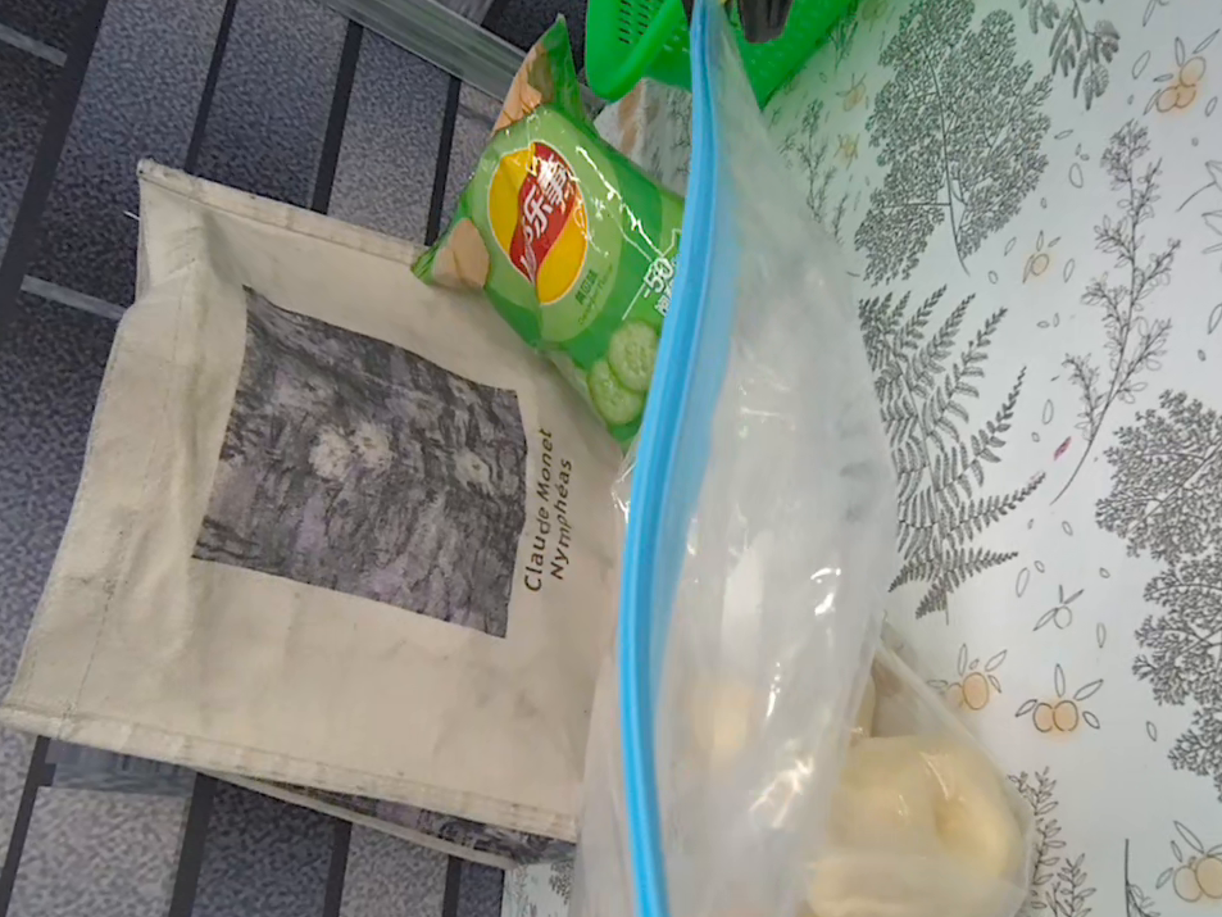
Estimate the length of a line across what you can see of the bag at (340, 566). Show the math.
Real size ≈ 30.2 cm
Edges: (284, 784), (414, 280)
Apparent size = √((414 − 284)² + (784 − 280)²) = 520 px
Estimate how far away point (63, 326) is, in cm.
59.5
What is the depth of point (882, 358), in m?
0.397
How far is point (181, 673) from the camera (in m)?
0.413
